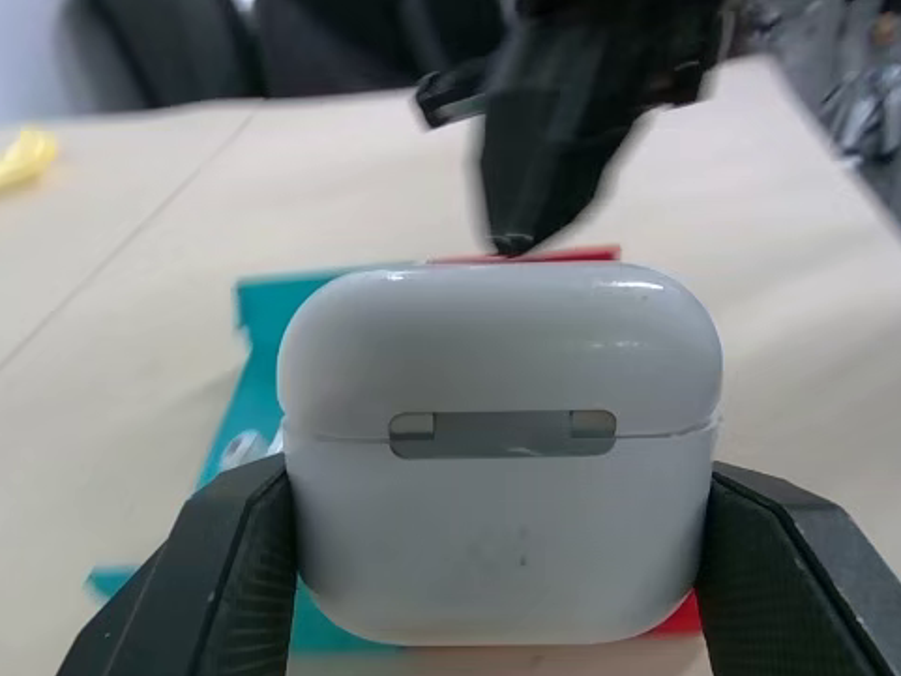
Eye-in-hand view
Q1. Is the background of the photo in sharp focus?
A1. No, the background is noticeably blurred.

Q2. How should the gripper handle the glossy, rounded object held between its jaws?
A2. It should maintain a gentle but secure hold, as the smooth surface could slip or become scratched.

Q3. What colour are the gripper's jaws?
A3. The gripper's jaws are black.

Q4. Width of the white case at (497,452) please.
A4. 5.1 cm

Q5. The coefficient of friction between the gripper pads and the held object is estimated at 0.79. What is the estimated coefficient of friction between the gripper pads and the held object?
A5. The estimated coefficient of friction is 0.79.

